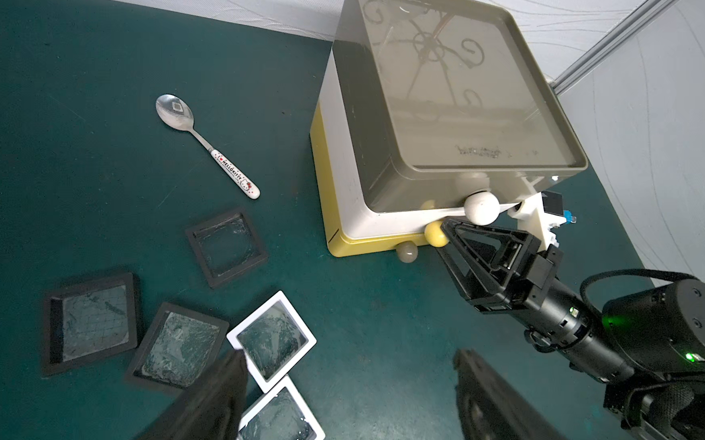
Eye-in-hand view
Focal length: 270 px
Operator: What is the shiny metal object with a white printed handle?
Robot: A spoon
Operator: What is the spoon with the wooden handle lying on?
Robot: The green tabletop, but its handle is white with a printed design, not wooden.
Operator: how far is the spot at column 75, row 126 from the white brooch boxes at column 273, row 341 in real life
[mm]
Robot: 331 millimeters
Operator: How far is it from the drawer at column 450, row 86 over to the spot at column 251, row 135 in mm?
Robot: 277 millimeters
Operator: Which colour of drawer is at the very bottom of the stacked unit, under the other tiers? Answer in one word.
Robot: Yellow
